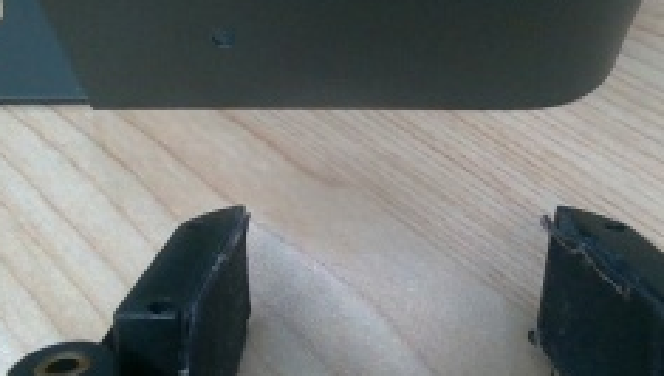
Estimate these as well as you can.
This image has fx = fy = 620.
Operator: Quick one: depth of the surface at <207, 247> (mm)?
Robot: Roughly 81 millimetres.
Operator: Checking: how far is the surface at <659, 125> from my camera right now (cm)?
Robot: Roughly 13.1 centimetres.
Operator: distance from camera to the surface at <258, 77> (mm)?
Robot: Roughly 127 millimetres.
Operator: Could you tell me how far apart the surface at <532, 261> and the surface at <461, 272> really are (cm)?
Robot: Roughly 1.4 centimetres.
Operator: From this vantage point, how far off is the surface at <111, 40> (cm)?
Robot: Roughly 11.9 centimetres.
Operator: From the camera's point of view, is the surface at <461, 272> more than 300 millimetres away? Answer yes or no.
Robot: No.
